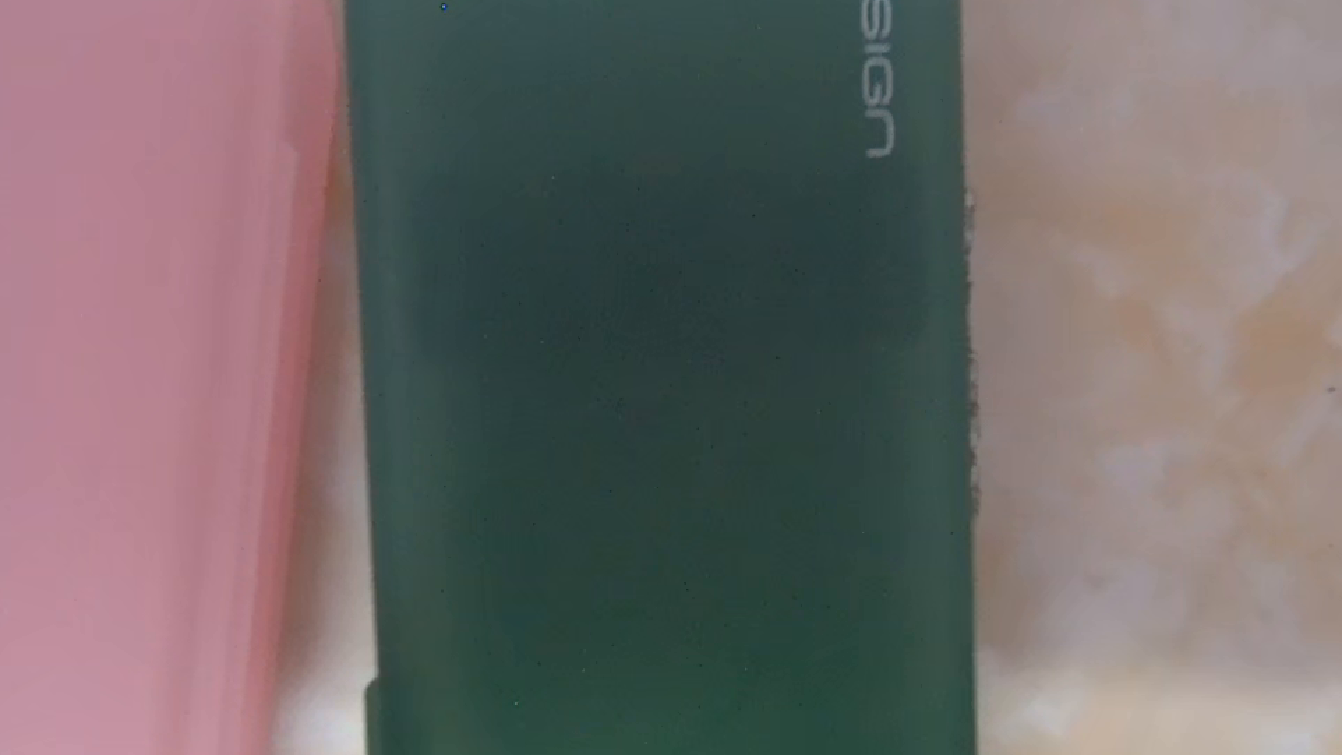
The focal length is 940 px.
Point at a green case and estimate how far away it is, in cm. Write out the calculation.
Position in the image: (647, 16)
Opposite edges: (374, 557), (968, 539)
Size in pixels = √((968 − 374)² + (557 − 539)²) = 594 px
True size ≈ 7.0 cm
Distance = focal length × true size ÷ size in pixels = 940 × 7.0 ÷ 594 = 11.1 cm
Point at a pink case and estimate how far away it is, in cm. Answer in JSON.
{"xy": [6, 50], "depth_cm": 11.6}
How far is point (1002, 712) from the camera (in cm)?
13.4
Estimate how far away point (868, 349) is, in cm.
10.8
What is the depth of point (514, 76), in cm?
10.7
